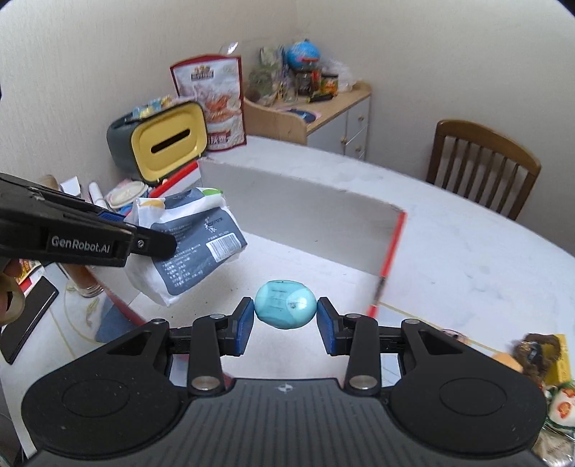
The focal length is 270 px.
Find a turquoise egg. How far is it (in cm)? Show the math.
Pixel: (284, 304)
Edges: (285, 280), (285, 329)
Size in the image = 329 - 280 = 49 px
Real size ≈ 2.7 cm
Depth = focal length · real size / size in the image = 270 · 2.7 / 49 = 14.9 cm
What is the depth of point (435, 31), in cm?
64.5
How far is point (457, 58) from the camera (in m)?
0.67
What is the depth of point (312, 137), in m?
0.64
